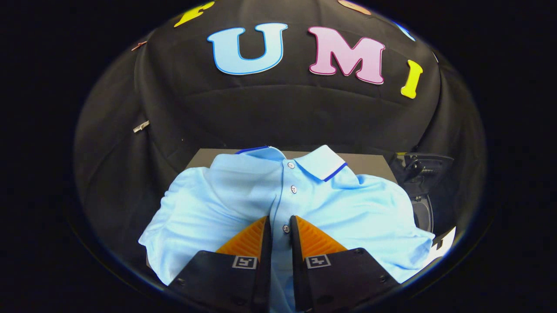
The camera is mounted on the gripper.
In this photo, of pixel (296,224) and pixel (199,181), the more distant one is pixel (199,181).
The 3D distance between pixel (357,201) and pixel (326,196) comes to 1.7 inches.
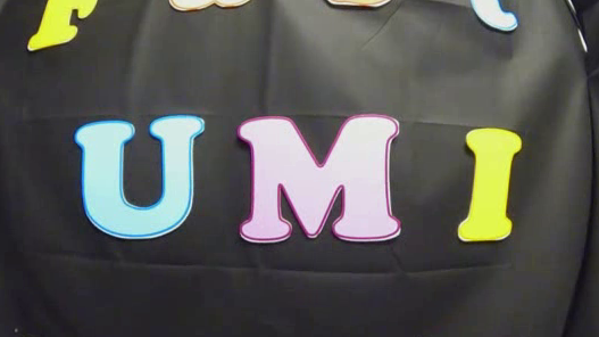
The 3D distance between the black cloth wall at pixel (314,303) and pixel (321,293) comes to 1.2 inches.
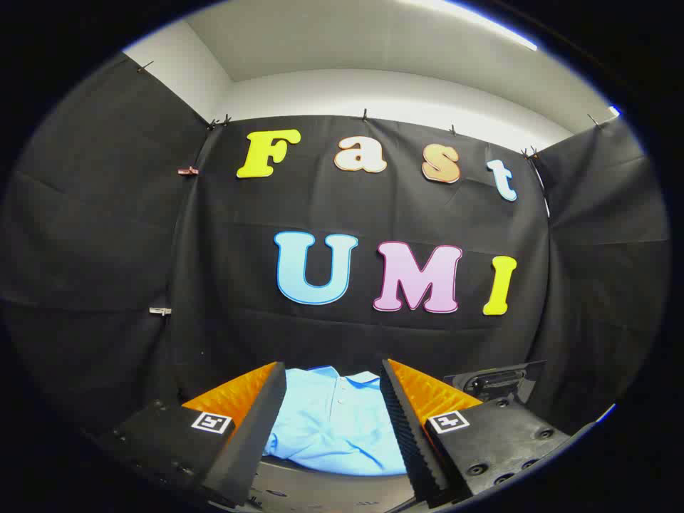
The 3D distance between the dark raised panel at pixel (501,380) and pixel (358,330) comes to 22.8 inches.
